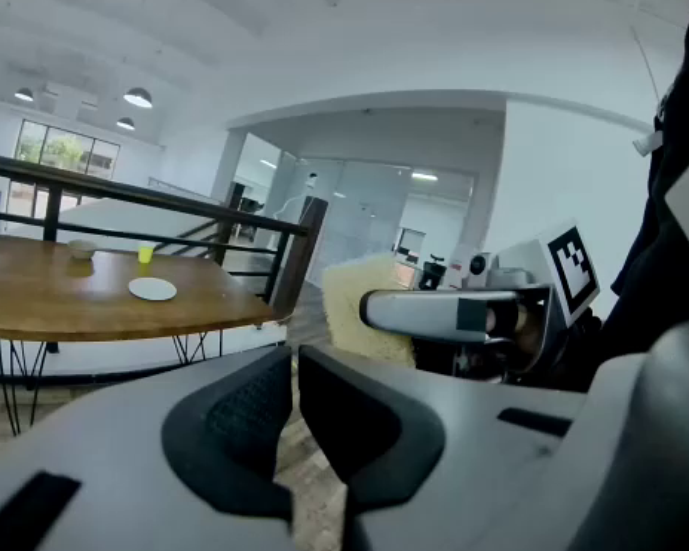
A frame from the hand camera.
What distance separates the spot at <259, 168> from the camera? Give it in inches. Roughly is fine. 159 in
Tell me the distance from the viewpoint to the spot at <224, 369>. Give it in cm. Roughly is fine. 8 cm
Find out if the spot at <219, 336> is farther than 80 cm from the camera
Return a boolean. true
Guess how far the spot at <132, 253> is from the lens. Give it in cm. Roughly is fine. 71 cm
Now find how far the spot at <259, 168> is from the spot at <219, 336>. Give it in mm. 3787 mm
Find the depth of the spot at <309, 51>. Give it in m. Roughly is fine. 1.74 m
